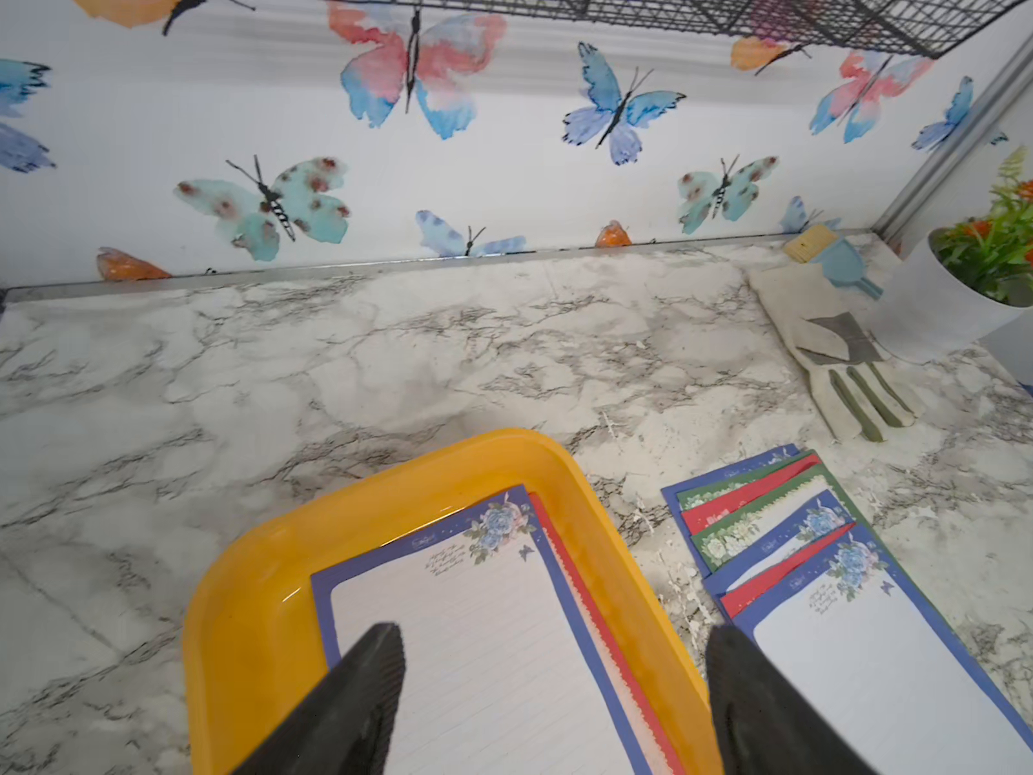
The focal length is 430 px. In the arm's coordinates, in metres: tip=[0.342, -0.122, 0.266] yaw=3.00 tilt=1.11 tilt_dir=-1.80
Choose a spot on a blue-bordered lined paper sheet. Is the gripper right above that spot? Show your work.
Blue-bordered lined paper sheet: pixel (507, 703)
Where the gripper would land: (485, 706)
Gap right in the image ~ 0.015 m
Gap up in the image ~ 0.002 m
Image right, in the arm's axes = (cos(yaw), sin(yaw)) = (cos(3.00), sin(3.00)) = (-0.990, 0.141)
Image up, in the arm's axes = (-sin(yaw), cos(yaw)) = (-0.141, -0.990)
Move = gap right * image right + gap up * image up = 0.015 * (-0.990, 0.141) + 0.002 * (-0.141, -0.990) = (-0.015, 0.000) m
Goal = tip + move = (0.342, -0.122) + (-0.015, 0.000) = (0.327, -0.122) m
Length of the move = sqrt((-0.015)**2 + 0.000**2) = 0.015 m
Lined up (within 0.02 m)? 0.015 < 0.02, so yes
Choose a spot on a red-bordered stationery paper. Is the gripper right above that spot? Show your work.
Red-bordered stationery paper: pixel (546, 523)
Where the gripper would land: (485, 706)
Gap right in the image ~ 0.039 m
Gap up in the image ~ 0.117 m
Image right, in the arm's axes = (cos(yaw), sin(yaw)) = (cos(3.00), sin(3.00)) = (-0.990, 0.141)
Image up, in the arm's axes = (-sin(yaw), cos(yaw)) = (-0.141, -0.990)
Move = gap right * image right + gap up * image up = 0.039 * (-0.990, 0.141) + 0.117 * (-0.141, -0.990) = (-0.055, -0.110) m
Goal = tip + move = (0.342, -0.122) + (-0.055, -0.110) = (0.287, -0.232) m
Length of the move = sqrt((-0.055)**2 + (-0.110)**2) = 0.123 m
Lined up (within 0.02 m)? 0.123 >= 0.02, so no
